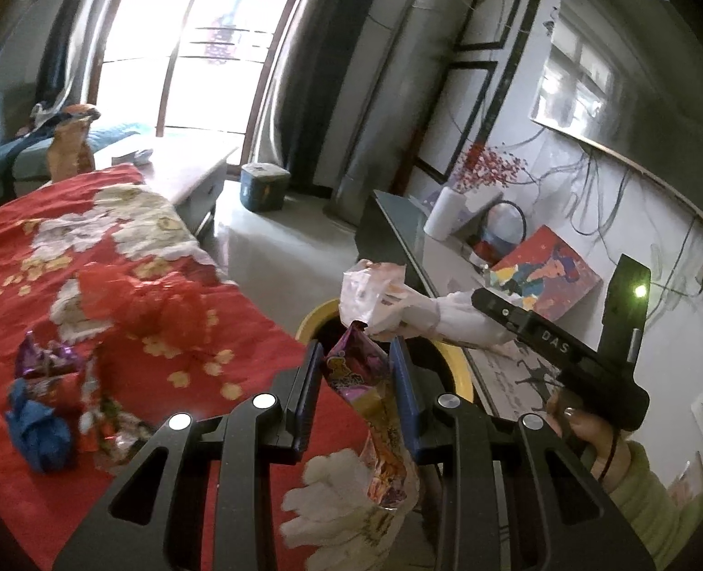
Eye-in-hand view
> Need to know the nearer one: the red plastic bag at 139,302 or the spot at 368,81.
red plastic bag at 139,302
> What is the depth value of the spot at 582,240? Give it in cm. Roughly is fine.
64
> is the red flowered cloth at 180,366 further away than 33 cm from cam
Nope.
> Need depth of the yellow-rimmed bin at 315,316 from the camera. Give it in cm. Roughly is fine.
40
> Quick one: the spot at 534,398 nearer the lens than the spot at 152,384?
Nope.
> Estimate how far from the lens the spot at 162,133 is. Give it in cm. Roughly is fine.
164
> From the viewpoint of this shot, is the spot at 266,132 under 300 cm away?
Yep.
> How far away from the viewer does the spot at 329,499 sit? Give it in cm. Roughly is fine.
16
